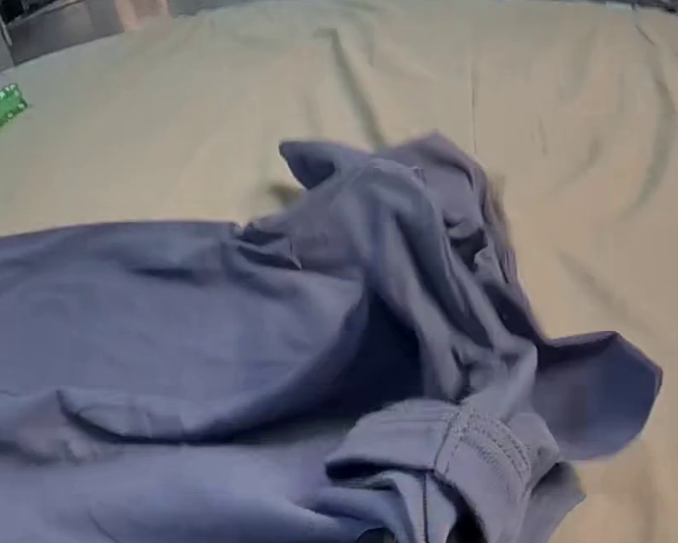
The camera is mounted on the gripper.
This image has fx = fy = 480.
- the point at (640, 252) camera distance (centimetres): 28.4
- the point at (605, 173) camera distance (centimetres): 34.7
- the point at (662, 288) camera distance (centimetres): 26.2
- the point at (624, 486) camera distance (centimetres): 18.6
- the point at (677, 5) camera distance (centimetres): 231.5
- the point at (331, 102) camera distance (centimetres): 48.2
